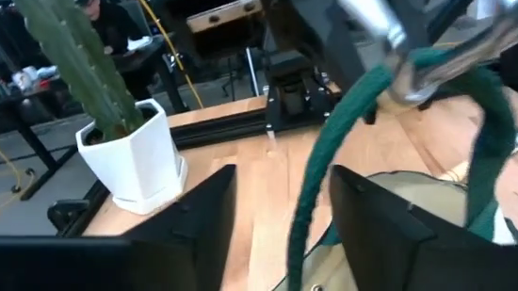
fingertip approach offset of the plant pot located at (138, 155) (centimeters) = 30.4
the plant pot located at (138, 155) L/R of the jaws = left
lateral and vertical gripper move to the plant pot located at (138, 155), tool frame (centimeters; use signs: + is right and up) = [-17.9, -13.8]
